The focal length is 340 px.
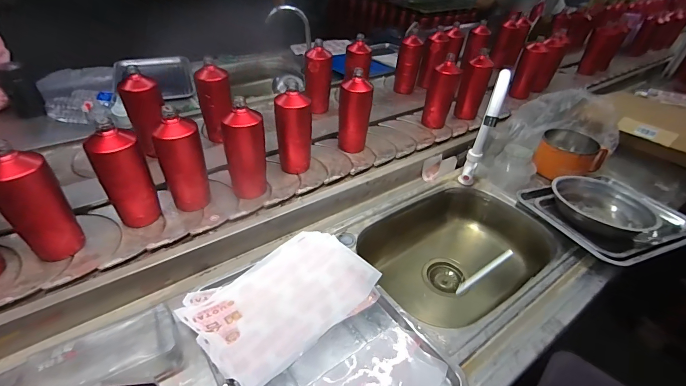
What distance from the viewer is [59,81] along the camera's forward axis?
1563 mm

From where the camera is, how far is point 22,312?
515 millimetres

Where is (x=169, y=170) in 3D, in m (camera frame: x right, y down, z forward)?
(-0.344, -0.044, 0.680)

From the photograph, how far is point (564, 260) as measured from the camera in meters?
0.705

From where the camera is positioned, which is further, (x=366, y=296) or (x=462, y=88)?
(x=462, y=88)

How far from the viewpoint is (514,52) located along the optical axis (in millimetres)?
1518

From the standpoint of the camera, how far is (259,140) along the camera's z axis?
0.717 metres

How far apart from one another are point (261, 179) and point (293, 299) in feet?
0.959

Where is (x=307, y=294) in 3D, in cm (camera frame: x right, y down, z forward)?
(-6.3, 17.8, 60.6)

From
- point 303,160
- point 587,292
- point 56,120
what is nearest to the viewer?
point 587,292

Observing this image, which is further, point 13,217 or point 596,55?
point 596,55

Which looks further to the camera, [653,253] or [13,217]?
[653,253]

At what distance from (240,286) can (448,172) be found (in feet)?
2.024

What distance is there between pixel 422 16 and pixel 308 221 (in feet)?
6.200

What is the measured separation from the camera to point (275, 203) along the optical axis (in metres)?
0.751

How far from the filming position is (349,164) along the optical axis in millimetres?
889

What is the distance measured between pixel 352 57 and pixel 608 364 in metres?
1.687

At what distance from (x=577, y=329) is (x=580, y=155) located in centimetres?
112.7

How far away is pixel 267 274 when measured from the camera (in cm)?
62.5

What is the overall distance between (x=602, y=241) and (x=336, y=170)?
0.615 meters

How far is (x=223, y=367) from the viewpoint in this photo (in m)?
0.484

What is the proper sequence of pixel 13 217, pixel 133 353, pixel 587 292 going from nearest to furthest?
1. pixel 133 353
2. pixel 13 217
3. pixel 587 292

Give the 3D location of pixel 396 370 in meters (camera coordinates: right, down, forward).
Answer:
(0.078, 0.261, 0.506)
